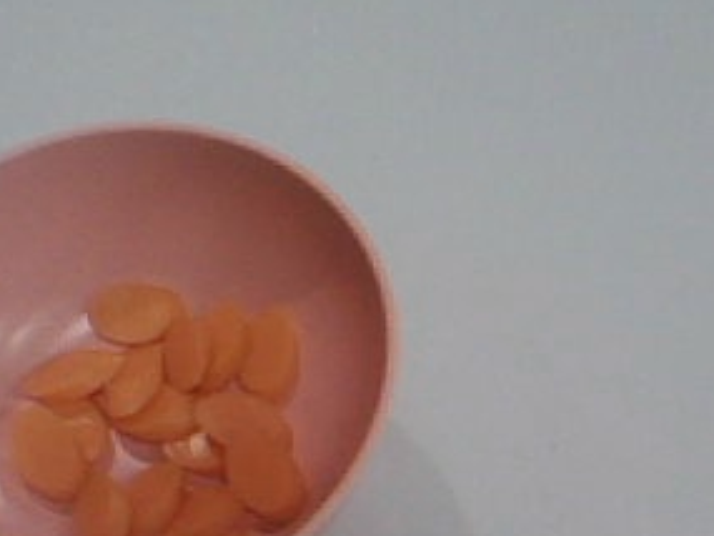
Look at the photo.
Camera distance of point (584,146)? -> 39.7 cm
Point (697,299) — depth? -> 36.3 cm
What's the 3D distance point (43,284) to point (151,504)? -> 7.4 cm
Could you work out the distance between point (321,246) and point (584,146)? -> 11.4 cm
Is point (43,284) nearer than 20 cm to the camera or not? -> No
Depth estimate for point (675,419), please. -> 34.1 cm
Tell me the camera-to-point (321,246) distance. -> 32.4 cm
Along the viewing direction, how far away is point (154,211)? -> 34.6 cm
